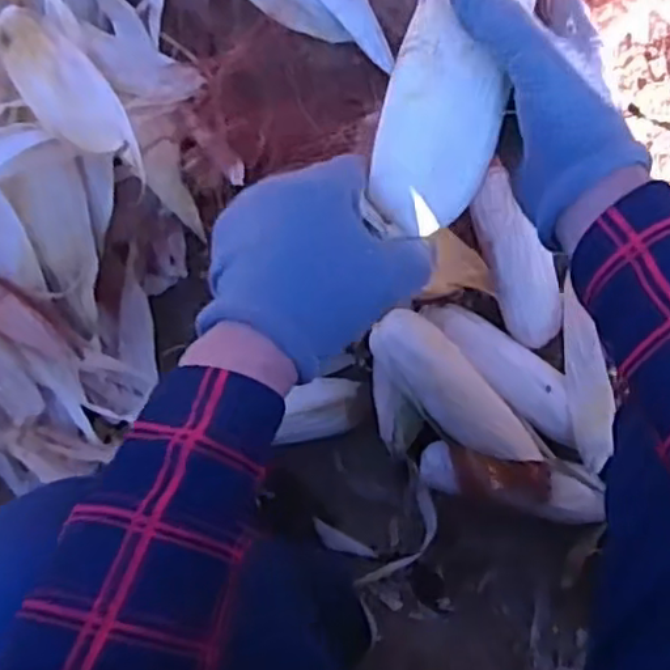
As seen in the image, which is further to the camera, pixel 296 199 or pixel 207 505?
pixel 296 199

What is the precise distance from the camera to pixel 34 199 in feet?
2.232

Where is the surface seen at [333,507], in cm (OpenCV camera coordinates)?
(0.0, 16.6, 77.7)

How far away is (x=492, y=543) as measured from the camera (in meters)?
0.756

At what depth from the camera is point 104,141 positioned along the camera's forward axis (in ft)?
1.994

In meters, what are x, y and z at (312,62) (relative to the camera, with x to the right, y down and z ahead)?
(-0.015, -0.220, 0.684)

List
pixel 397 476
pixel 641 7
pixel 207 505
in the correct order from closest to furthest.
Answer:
pixel 207 505, pixel 641 7, pixel 397 476

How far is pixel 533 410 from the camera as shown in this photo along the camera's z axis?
2.301 ft

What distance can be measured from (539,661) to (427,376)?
1.022ft

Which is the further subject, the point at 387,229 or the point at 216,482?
the point at 387,229

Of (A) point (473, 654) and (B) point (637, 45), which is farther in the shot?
(A) point (473, 654)

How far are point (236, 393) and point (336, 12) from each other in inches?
17.08

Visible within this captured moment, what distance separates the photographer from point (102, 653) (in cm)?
30.9

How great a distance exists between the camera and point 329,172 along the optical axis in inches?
15.53

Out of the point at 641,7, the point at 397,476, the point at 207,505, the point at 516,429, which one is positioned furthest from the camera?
the point at 397,476

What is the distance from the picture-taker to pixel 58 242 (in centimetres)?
69.2

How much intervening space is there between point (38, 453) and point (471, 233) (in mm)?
419

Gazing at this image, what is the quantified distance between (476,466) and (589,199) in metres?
0.372

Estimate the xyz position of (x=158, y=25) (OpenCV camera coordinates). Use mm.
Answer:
(-141, -254, 719)

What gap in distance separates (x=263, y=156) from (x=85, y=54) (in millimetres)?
148

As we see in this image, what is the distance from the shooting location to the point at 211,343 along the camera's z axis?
0.370 metres

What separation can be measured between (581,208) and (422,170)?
7.7 centimetres

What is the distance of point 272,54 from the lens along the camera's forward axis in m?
0.679
